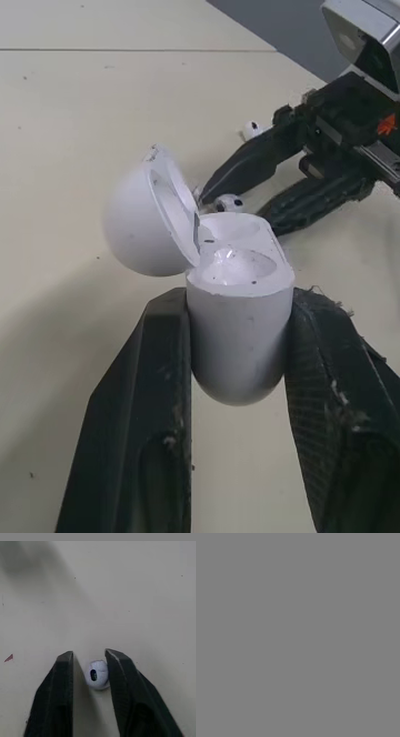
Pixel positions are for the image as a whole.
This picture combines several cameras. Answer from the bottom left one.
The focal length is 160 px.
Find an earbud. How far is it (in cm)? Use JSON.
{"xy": [97, 674], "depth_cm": 9.2}
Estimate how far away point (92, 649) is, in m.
0.105
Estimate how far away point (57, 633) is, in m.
0.112
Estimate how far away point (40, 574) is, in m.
0.134
